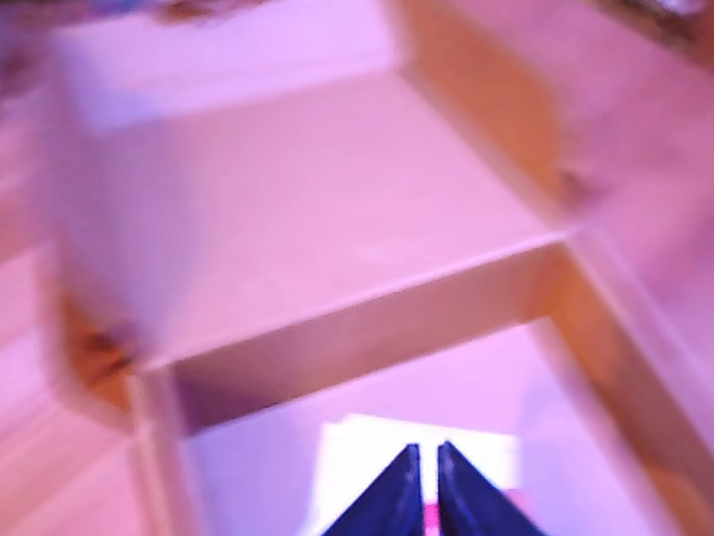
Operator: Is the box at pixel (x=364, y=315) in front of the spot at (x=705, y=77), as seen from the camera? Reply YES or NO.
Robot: YES.
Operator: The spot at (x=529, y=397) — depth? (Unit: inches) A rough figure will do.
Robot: 13 in.
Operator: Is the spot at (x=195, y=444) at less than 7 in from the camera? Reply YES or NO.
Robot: NO.
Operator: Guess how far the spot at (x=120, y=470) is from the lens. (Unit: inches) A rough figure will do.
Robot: 12 in.
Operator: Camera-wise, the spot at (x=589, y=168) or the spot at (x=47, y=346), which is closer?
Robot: The spot at (x=47, y=346).
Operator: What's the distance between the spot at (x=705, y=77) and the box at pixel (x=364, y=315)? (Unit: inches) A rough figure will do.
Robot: 13 in.
